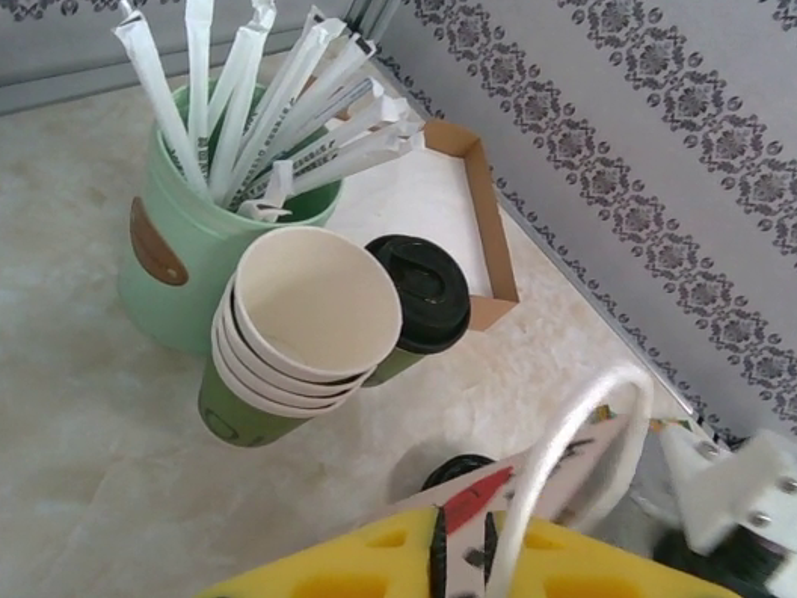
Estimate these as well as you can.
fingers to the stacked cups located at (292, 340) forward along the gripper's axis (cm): 23
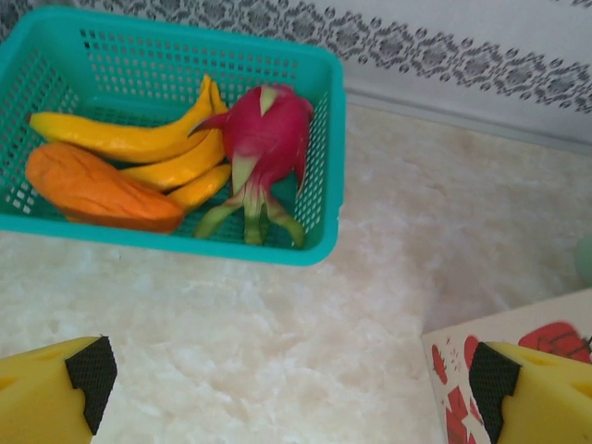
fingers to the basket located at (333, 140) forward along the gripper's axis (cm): 29
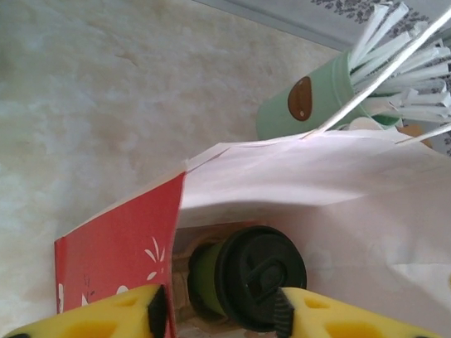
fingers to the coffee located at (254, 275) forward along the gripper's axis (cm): 13
